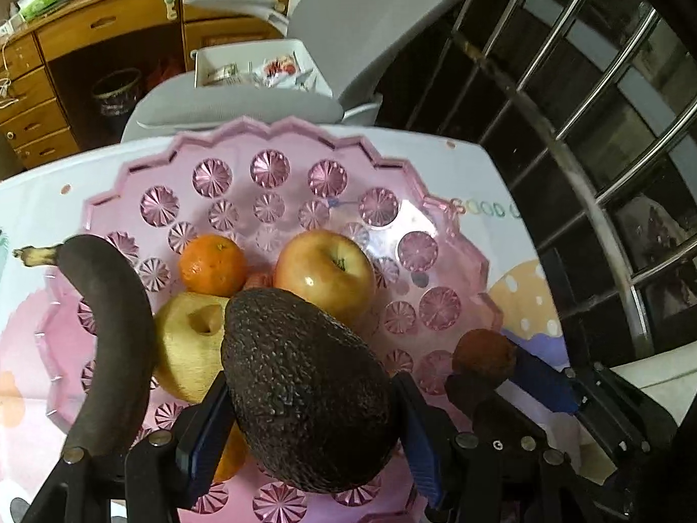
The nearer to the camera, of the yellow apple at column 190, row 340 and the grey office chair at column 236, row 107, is the yellow apple.
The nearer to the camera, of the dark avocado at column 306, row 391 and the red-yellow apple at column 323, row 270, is the dark avocado.
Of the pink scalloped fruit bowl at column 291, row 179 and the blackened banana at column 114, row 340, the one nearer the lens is the blackened banana.
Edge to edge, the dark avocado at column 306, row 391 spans 4.9 centimetres.
